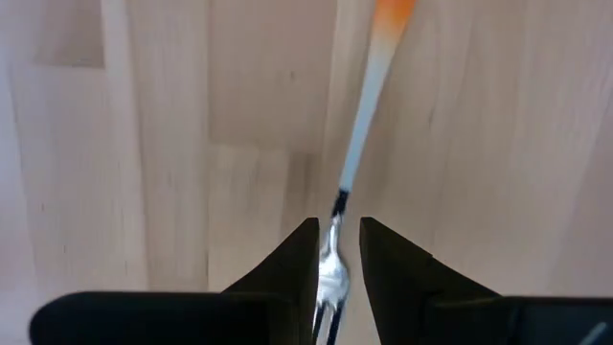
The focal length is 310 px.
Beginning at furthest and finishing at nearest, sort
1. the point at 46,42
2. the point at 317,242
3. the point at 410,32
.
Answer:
the point at 46,42 > the point at 410,32 > the point at 317,242

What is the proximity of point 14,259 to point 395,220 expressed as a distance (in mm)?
194

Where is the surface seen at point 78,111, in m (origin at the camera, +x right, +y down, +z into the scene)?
(-0.103, -0.028, 0.137)

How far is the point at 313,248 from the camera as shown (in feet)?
0.266

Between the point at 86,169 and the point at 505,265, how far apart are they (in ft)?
0.613

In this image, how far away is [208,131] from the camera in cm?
13.0

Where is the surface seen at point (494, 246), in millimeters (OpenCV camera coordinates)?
(74, 28, 122)

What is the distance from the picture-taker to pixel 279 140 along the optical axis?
12.6 centimetres

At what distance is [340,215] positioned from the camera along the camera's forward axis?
12.9cm

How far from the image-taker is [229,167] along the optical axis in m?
0.132

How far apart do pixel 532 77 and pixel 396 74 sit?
4.6 cm

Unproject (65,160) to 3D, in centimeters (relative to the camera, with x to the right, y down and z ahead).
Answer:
(-11.4, -0.7, 14.3)

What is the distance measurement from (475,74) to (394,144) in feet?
0.122

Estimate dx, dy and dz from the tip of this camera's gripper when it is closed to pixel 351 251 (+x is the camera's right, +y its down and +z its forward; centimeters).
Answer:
(0.8, 1.3, 2.2)

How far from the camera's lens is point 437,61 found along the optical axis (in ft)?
0.364

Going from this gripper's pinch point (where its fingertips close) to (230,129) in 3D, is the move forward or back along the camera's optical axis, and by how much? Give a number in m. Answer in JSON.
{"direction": "forward", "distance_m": 0.018}

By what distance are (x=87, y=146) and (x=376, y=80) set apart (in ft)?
0.427

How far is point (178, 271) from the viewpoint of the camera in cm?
14.8

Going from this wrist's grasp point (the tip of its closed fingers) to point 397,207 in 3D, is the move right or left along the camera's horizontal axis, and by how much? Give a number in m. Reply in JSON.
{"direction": "right", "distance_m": 0.025}

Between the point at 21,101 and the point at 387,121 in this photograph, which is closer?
the point at 387,121

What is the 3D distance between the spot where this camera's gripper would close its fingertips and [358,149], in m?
0.033

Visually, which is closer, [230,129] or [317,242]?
[317,242]

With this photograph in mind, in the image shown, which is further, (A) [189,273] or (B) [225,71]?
(A) [189,273]

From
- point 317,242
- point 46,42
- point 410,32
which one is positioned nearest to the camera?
point 317,242

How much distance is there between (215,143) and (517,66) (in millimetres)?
117

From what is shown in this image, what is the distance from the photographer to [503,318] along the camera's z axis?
38 millimetres

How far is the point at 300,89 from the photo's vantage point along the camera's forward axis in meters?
0.120
